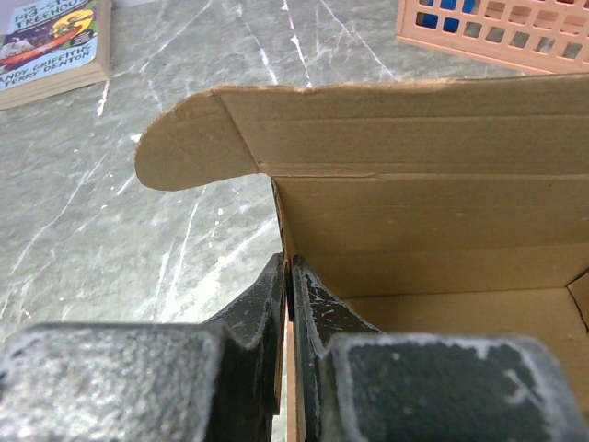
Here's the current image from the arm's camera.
Prompt: Quick check: how far is pixel 331,279 from pixel 298,271? Answer in inches. Digits only.
Response: 3.5

Prompt: Quick check: how far is pixel 101,96 from pixel 141,395? Answer in inches. Digits only.
Response: 17.7

Prompt: Quick check: how far is pixel 75,374 from pixel 442,415? Answer in inches. Digits only.
Response: 1.3

Prompt: Along the viewing direction, how far away is pixel 75,374? Answer in inches. Digits only.
Response: 1.2

Prompt: the depth at pixel 331,279? Answer in inches. Digits only.
Response: 8.3

Prompt: What's the camera depth reading for pixel 298,271? Answer in inches. Digits only.
Response: 5.0

Prompt: How far does the camera sit from pixel 141,395? Answer in inches. Digits only.
Response: 1.2

